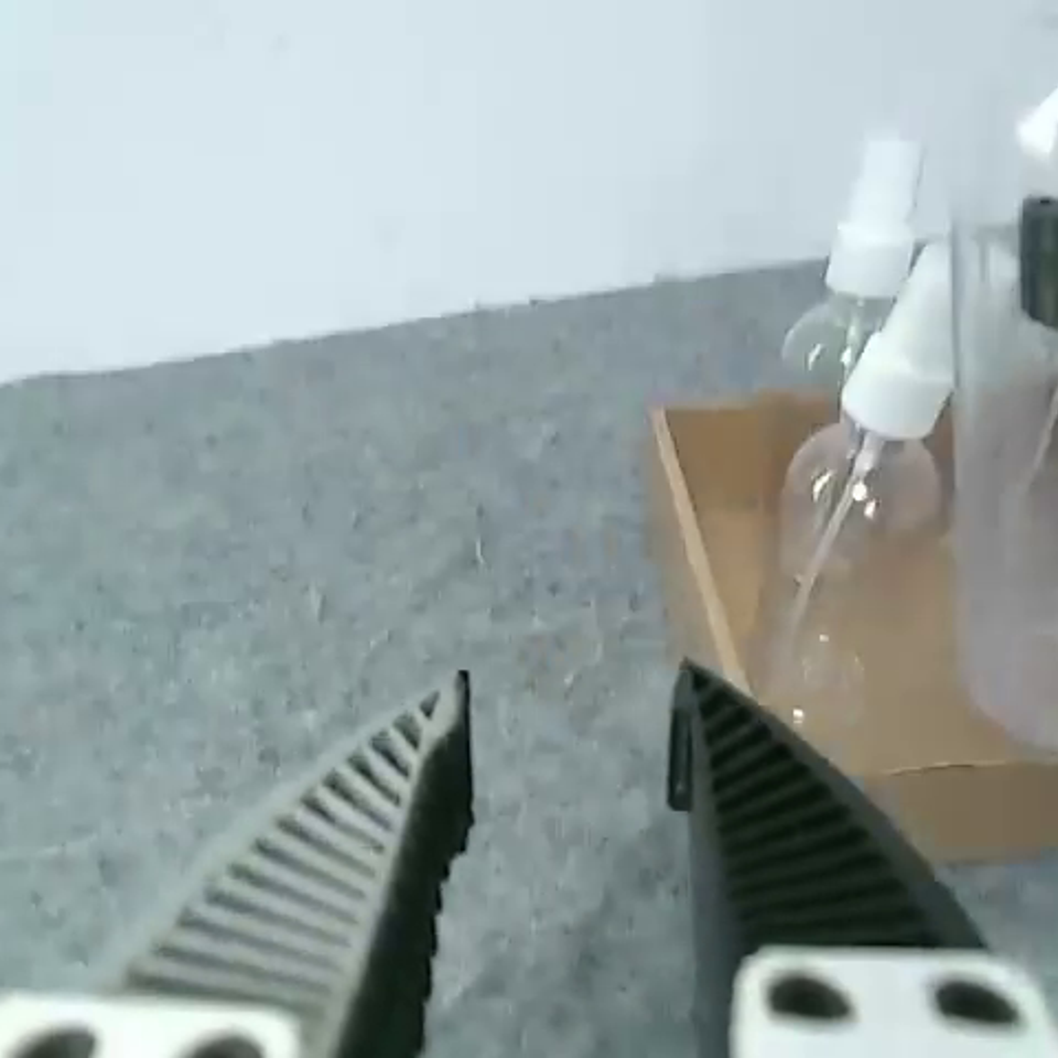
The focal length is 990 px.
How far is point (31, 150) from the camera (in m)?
0.412
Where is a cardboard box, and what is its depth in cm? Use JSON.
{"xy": [970, 794], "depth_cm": 25.1}
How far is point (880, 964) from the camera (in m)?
0.076
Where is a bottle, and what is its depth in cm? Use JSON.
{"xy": [873, 247], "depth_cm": 28.2}
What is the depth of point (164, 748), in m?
0.313
